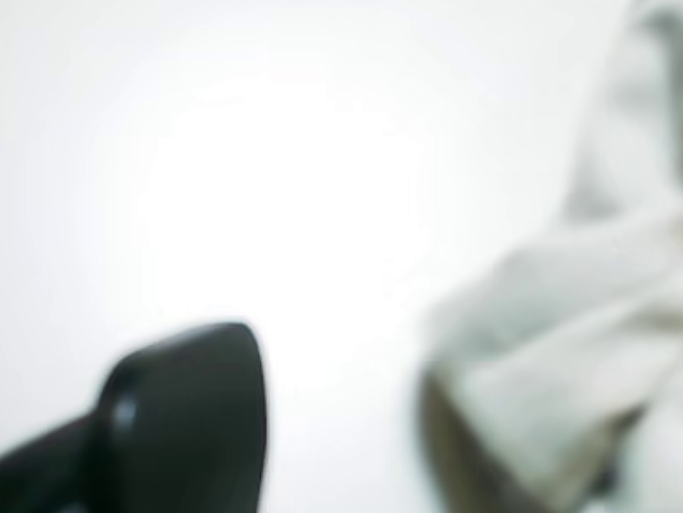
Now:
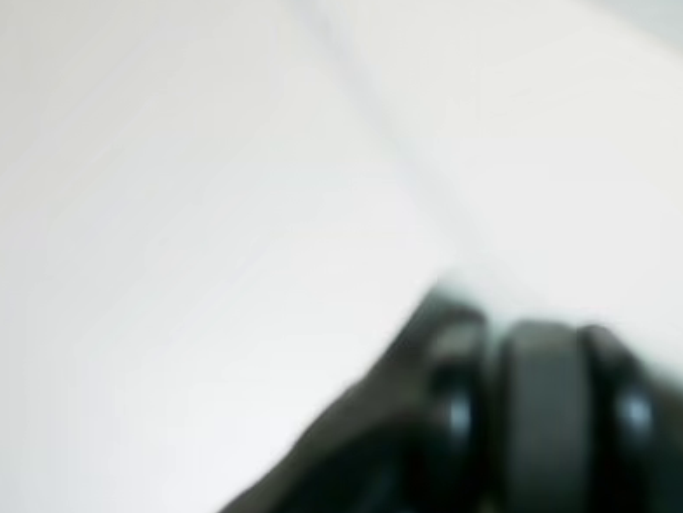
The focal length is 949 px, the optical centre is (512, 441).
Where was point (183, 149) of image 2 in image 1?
out of view
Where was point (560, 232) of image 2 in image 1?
out of view
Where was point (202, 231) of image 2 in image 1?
out of view
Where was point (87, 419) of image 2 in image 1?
out of view
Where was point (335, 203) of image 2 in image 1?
out of view
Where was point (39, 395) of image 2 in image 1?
out of view
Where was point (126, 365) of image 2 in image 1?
out of view
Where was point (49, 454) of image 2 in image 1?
out of view
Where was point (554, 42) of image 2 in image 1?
out of view
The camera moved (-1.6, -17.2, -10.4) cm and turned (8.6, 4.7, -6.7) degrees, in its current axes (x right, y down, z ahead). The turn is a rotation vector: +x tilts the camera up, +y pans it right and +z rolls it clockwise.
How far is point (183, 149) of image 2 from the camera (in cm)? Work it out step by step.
Same point in image 1: out of view, so can't triangulate
Depth by eye ~ 37.0 cm
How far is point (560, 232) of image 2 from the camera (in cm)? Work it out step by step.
Same point in image 1: out of view, so can't triangulate
Depth by eye ~ 42.1 cm
